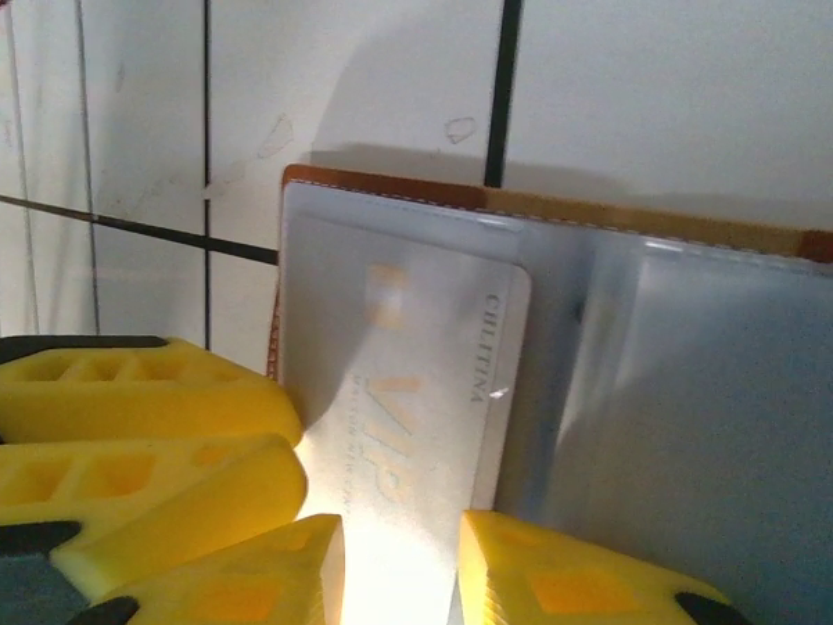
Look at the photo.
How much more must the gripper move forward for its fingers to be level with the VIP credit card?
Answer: 18 mm
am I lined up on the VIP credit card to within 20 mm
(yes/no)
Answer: no
